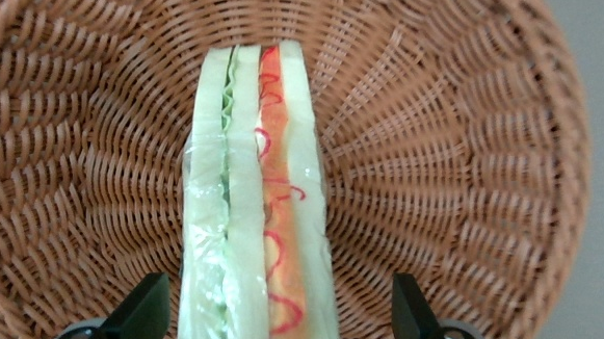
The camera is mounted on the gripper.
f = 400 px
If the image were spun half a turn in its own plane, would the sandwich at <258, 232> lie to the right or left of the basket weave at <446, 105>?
right
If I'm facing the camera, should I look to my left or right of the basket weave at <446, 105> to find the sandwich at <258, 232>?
right
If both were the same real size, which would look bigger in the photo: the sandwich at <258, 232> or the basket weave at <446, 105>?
the sandwich
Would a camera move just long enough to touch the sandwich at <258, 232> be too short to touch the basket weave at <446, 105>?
yes
